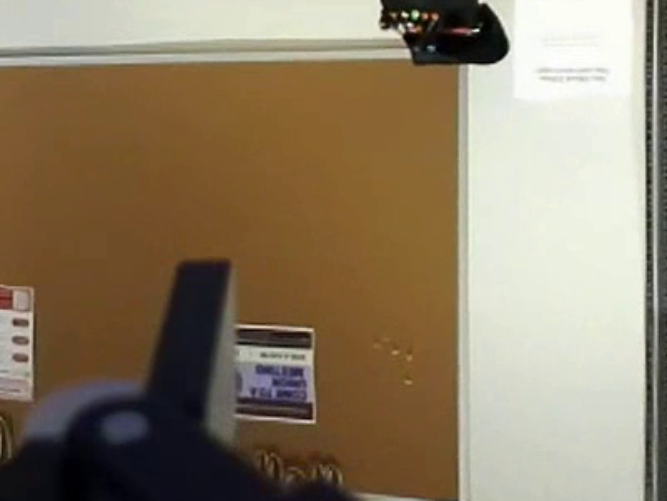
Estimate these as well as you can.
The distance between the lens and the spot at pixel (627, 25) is 244.8 cm.
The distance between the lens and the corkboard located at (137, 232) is 307.0 cm.
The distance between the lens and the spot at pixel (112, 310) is 311.0 cm.
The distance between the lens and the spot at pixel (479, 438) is 278.3 cm.
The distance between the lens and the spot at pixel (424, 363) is 283.1 cm.
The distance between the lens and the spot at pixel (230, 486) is 10.3 cm.
